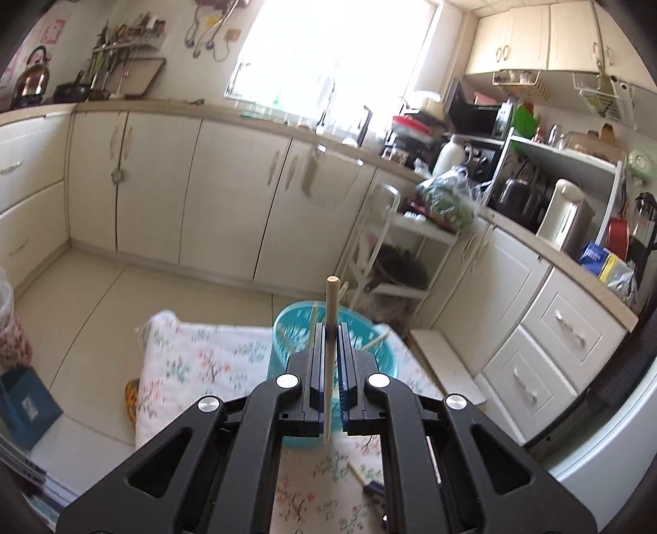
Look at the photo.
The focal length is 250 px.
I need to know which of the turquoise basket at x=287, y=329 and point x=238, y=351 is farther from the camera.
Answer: I'd go with point x=238, y=351.
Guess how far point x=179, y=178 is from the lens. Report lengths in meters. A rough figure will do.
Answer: It's about 0.85 m away.
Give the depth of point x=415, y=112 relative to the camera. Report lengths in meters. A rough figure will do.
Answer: It's about 1.16 m away.
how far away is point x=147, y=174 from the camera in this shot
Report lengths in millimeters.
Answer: About 799 mm.
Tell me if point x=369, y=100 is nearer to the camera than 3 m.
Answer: yes
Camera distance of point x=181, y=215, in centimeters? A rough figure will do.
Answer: Maybe 93 cm.
